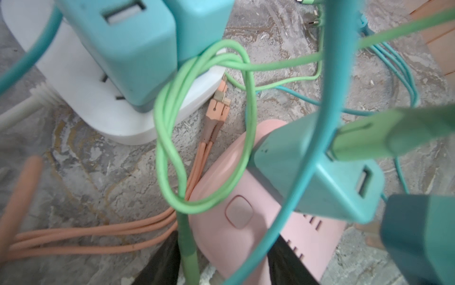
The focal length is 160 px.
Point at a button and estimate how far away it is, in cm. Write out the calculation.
Position in the image: (239, 210)
Edge pixels: (229, 202), (248, 222)
Apparent size = sqrt((248 - 229)^2 + (222 - 202)^2) = 28 px
Physical size ≈ 1.6 cm
Distance from the camera = focal length * physical size / apparent size = 160 * 1.6 / 28 = 9.1 cm
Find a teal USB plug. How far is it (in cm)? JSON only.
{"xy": [342, 195], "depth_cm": 5.6}
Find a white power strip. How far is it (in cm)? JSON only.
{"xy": [73, 73], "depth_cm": 8.1}
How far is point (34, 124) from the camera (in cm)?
9.6
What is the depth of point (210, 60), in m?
0.077
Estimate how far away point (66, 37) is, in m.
0.082
